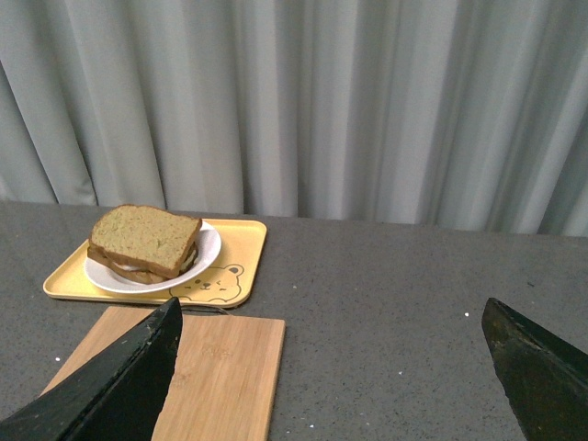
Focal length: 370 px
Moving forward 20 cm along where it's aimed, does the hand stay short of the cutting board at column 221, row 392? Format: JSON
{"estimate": false}
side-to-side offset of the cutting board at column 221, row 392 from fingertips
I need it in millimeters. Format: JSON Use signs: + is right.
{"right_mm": -82}
